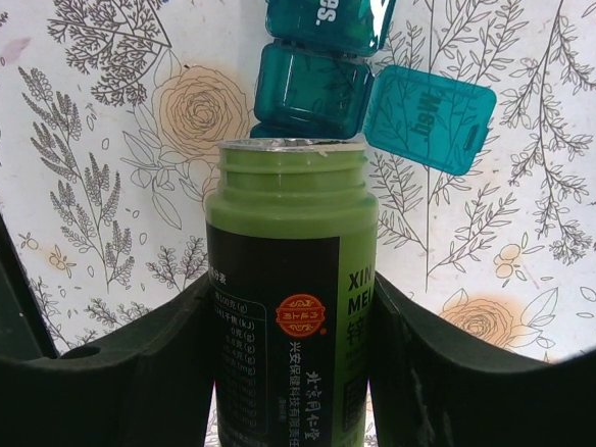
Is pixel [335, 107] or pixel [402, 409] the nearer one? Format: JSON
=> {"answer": "pixel [402, 409]"}
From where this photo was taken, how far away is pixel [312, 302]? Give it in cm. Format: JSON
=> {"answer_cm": 9.9}
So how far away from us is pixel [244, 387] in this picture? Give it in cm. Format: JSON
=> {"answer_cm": 10.7}
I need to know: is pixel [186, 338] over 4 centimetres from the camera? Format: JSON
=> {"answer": true}
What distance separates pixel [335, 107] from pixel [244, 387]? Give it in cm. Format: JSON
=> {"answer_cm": 9.6}
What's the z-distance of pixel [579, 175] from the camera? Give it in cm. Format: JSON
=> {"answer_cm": 17.1}
